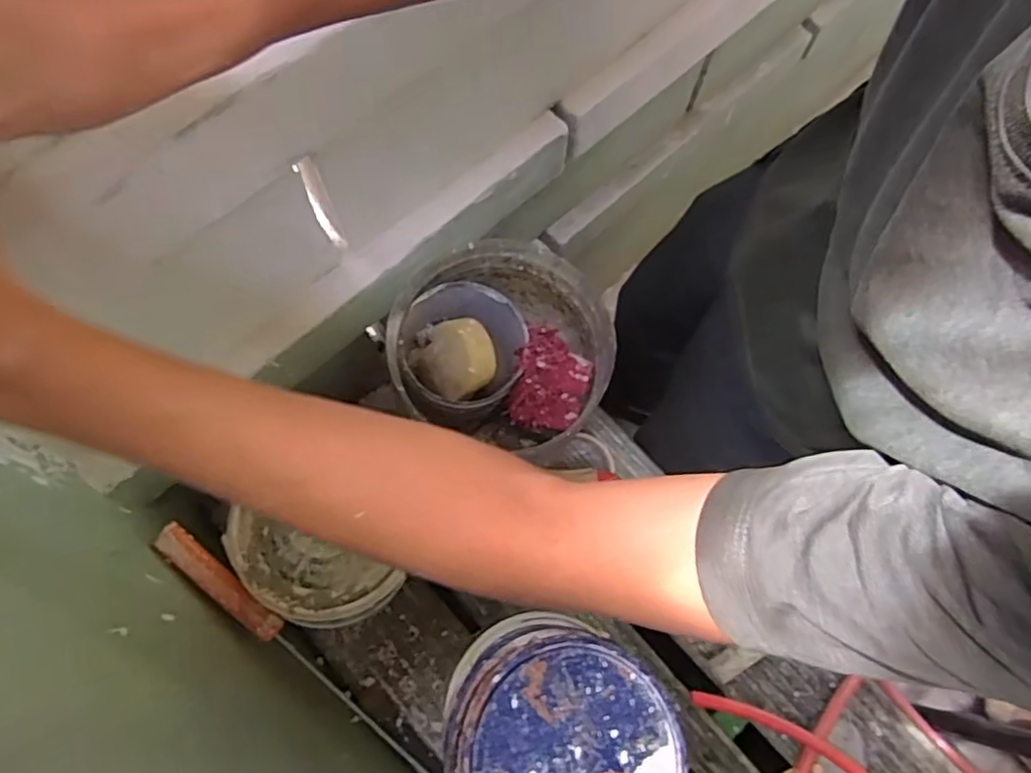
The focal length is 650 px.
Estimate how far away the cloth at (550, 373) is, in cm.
77.7
